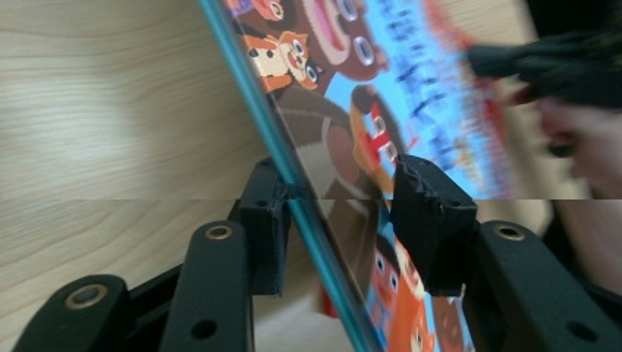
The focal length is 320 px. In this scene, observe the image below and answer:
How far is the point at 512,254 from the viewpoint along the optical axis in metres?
0.064

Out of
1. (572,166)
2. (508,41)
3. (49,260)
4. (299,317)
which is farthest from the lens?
(508,41)

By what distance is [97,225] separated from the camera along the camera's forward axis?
141mm

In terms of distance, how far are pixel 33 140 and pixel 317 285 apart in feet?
0.531

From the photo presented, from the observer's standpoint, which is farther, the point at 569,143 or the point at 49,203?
the point at 569,143

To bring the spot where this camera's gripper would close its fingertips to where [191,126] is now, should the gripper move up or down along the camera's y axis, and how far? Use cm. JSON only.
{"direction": "up", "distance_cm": 2.8}

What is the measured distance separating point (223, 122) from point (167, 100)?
31mm

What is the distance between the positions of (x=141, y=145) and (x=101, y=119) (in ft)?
0.066

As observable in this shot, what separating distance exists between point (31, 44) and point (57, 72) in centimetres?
1.4

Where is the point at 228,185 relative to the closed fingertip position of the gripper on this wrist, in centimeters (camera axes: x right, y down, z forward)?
(-5.6, 0.3, 6.5)

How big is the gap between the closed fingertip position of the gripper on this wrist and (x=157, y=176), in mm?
97

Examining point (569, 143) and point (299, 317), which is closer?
point (299, 317)

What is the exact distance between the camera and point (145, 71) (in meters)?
0.160

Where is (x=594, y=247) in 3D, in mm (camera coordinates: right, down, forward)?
(293, 73, 326)

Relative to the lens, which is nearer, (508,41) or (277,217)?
(277,217)

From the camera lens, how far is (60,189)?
0.442 ft

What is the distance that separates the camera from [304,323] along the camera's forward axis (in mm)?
192

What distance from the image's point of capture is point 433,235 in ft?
0.257

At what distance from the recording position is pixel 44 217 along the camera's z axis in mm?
131

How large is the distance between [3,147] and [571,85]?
1.139 ft

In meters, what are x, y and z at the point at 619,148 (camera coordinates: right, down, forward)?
(0.251, -0.022, 0.258)

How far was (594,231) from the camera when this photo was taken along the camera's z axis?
1.055 feet

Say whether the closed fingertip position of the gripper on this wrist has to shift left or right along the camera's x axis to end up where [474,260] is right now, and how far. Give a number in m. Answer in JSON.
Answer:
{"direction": "right", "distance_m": 0.028}

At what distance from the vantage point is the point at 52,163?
0.134 metres

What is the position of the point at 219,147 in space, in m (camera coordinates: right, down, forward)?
(-0.051, -0.016, 0.177)

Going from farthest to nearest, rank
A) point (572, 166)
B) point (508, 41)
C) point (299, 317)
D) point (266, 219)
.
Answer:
point (508, 41) > point (572, 166) > point (299, 317) > point (266, 219)
